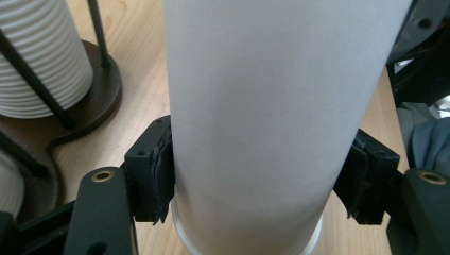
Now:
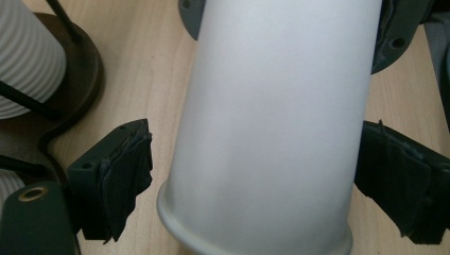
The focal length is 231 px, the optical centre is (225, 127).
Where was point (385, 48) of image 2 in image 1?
moved
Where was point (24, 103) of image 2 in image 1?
[51, 104]
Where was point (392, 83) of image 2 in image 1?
hidden
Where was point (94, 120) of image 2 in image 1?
[103, 135]
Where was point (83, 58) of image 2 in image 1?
[107, 81]
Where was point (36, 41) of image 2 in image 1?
[77, 60]
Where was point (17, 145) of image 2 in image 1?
[27, 143]
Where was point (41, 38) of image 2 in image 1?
[81, 58]
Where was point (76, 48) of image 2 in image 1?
[104, 72]
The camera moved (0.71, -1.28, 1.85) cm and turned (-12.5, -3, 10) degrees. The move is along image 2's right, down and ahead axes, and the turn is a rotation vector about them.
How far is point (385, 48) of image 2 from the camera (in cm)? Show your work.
Match in image 1: it moved, so can't triangulate
Estimated depth ≈ 7.0 cm
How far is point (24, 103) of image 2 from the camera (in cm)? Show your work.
Match in image 1: (51, 104)
Lens distortion: small
Corrected for the turn = (51, 104) rotated by (12.5, 3, -10) degrees = (59, 83)
Disparity in x = 59 − 24 = 35 px
Pixels from centre = 59 − 225 = -166 px
Depth = (focal length × move right − pixels from centre × move ahead) / disparity = (231 × 0.71 − (-166) × 1.85) / 35 = (164.01 − (-307.1)) / 35 = 471.11 / 35 = 13.5 cm
